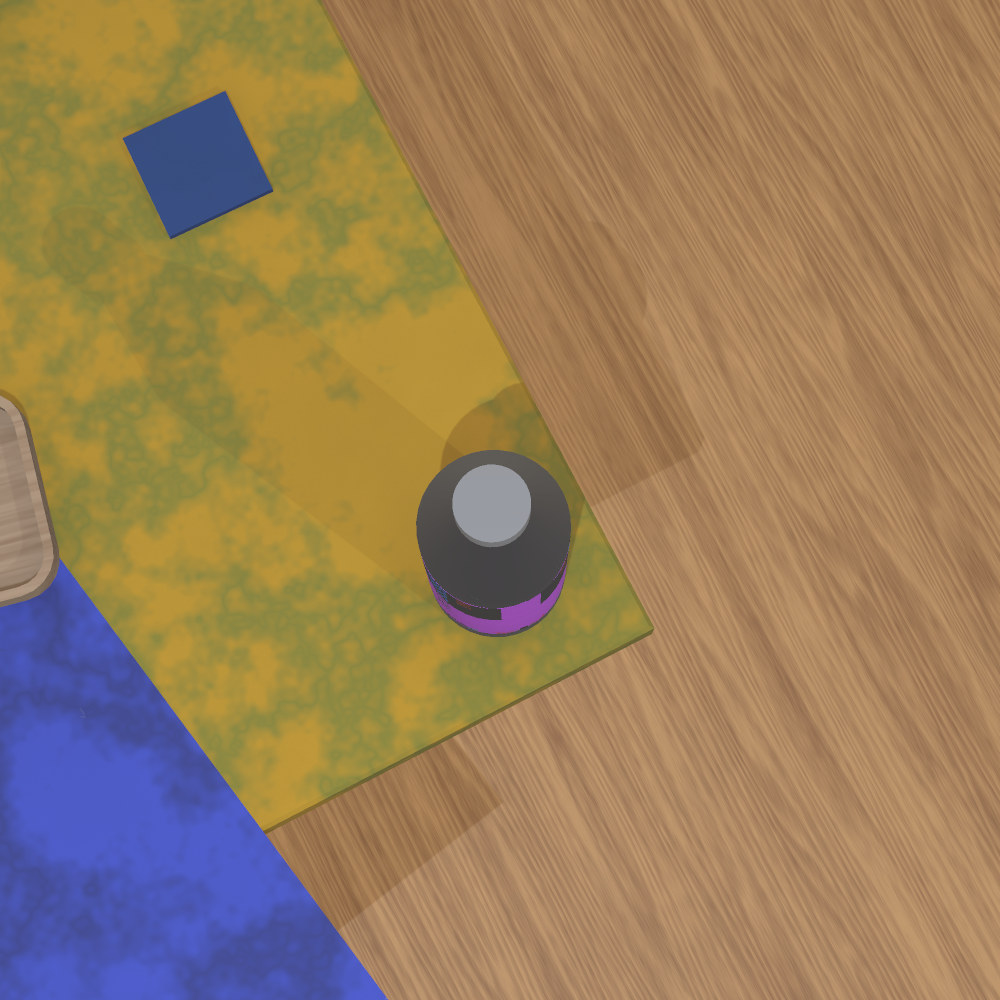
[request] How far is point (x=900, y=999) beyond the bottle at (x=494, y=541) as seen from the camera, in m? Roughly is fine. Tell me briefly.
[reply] Looks like 0.93 metres.
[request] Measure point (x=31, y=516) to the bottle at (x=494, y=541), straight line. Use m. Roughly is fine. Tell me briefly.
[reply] Roughly 0.29 metres in a straight line.
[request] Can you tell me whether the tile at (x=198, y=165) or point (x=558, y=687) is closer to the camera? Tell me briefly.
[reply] Looks like the tile at (x=198, y=165).
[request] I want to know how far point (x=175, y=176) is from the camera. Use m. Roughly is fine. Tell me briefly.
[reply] Maybe 1.11 metres.
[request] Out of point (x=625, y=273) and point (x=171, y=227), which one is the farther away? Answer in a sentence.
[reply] The more distant is point (x=625, y=273).
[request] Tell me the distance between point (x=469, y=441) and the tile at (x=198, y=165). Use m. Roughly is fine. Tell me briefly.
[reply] approx 0.18 metres
